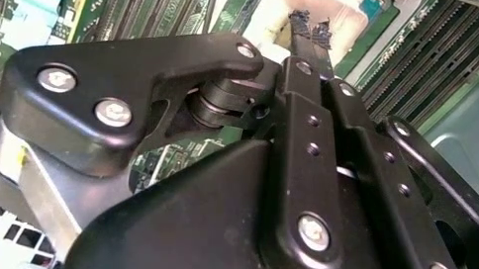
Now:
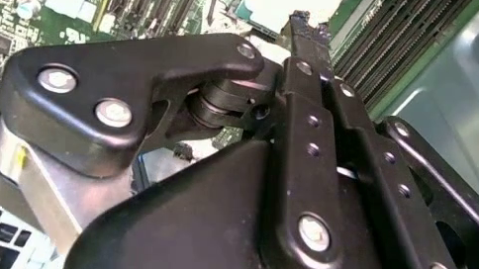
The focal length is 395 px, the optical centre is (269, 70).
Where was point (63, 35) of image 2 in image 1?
hidden
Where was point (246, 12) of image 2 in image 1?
hidden
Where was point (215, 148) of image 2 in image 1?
hidden
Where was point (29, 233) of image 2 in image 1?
out of view
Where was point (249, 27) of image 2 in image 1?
hidden
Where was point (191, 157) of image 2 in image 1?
hidden
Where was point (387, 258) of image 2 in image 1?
on the gripper
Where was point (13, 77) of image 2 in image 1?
on the gripper
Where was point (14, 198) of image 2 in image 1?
on the gripper
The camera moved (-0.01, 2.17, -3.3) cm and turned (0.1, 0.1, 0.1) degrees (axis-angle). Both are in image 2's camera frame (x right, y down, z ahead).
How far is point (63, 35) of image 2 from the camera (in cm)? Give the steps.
In image 1: hidden, so can't triangulate
Depth by eye ≈ 22.1 cm
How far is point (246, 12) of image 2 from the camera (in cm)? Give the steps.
In image 1: hidden, so can't triangulate
Depth by eye ≈ 20.6 cm
